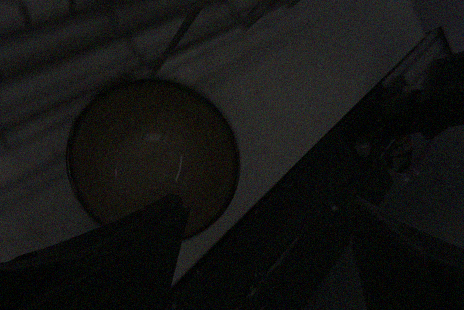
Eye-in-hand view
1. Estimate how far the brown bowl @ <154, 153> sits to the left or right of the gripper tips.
Left: 10.3cm
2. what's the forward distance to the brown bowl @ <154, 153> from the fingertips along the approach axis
9.7cm
